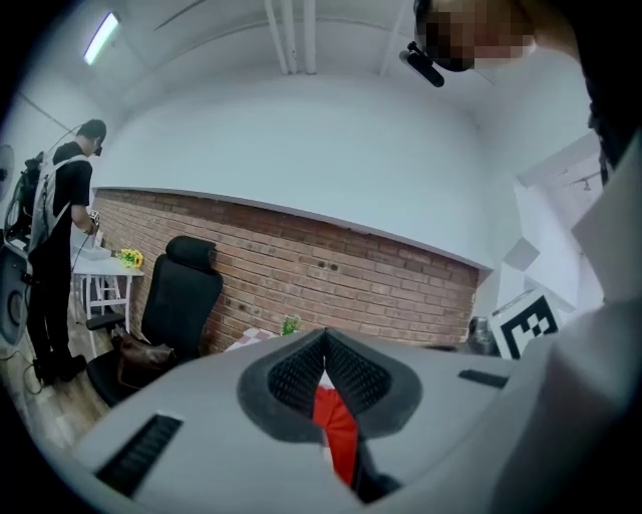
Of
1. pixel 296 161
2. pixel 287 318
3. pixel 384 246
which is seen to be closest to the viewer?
pixel 287 318

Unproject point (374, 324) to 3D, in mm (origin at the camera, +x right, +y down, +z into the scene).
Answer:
(298, 388, 789)

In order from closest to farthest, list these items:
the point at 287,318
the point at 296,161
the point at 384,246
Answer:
the point at 287,318 → the point at 296,161 → the point at 384,246

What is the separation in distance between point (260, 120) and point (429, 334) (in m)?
1.785

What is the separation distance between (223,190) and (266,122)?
54.3cm

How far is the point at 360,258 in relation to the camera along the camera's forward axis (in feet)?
2.719

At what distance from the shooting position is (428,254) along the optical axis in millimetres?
832

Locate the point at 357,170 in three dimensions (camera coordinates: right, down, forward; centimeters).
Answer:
(19.1, -46.0, 73.6)

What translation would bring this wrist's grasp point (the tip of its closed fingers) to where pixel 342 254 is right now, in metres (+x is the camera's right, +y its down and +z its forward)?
(0.106, -0.063, 0.721)

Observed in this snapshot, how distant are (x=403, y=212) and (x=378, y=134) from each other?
21.50 inches

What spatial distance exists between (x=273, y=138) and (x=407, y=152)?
32.54 inches

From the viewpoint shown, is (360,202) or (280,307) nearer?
(360,202)

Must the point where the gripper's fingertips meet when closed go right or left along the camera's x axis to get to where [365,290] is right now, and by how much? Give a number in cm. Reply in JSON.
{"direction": "right", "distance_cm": 23.4}

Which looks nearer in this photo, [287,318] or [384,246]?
[287,318]

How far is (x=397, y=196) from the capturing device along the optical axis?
2.373ft

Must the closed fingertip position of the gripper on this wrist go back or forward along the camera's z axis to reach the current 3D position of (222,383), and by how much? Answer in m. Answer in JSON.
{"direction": "back", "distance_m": 0.070}

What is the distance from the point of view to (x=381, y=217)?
710mm

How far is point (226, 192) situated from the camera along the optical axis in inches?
28.42

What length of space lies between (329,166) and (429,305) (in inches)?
39.65

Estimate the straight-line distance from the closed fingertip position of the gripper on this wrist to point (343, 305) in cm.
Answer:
73.3

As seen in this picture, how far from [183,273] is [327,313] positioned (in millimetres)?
858

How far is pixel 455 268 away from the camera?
824 mm

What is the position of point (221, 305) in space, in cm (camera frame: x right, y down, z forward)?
(-60.5, 29.8, 79.3)

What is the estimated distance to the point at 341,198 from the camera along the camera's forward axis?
0.718 m

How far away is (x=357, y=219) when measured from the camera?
0.708m

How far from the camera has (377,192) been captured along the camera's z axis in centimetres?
72.4
